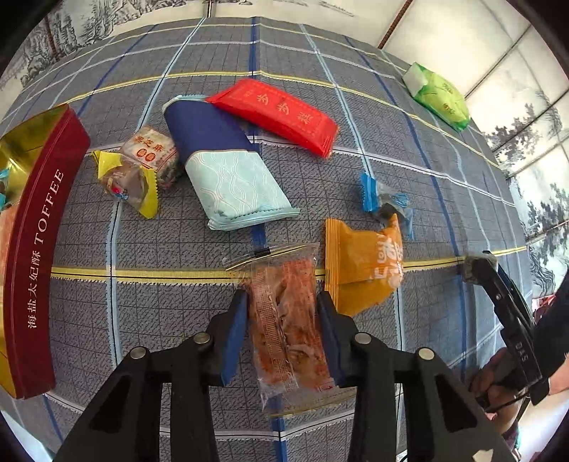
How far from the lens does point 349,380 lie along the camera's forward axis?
63 millimetres

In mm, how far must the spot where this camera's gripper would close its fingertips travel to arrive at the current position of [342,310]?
39

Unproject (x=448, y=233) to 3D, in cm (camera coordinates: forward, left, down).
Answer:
(18.8, -18.0, -0.9)

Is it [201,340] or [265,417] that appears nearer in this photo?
[201,340]

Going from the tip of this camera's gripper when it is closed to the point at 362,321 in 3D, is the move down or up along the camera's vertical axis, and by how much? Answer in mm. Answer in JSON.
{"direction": "down", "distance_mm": 21}

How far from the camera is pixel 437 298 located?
0.16 metres

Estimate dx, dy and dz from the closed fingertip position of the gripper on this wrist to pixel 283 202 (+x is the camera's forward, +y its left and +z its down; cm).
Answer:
(0.5, 0.0, -5.9)

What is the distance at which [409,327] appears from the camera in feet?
0.48

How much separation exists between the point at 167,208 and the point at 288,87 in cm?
17.9

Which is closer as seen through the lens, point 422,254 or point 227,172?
point 227,172

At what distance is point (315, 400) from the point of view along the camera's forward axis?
9.5 cm

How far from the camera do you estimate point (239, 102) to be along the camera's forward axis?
14.6 cm

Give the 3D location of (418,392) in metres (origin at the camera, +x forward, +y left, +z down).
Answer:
(0.049, -0.045, 0.050)

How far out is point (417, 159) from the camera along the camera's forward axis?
0.21 metres

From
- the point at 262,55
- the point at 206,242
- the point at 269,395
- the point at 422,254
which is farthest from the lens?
the point at 262,55

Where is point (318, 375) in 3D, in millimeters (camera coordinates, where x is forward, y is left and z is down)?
(99, -19, 70)

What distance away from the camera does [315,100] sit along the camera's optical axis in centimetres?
19.7

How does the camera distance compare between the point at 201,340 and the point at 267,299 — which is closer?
the point at 201,340

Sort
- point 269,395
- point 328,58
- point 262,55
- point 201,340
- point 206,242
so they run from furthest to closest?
point 328,58 → point 262,55 → point 206,242 → point 269,395 → point 201,340

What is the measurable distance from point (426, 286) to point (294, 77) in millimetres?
263

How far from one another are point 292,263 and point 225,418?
0.359 ft

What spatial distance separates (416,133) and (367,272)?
23.8 centimetres

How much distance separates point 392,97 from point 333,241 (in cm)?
27.4

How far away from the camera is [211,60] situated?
18.9 centimetres

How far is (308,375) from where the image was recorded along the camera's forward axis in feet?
0.33

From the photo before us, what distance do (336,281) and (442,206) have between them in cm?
17.3

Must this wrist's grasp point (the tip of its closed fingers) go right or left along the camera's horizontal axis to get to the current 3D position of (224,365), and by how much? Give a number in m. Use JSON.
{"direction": "left", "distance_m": 0.021}
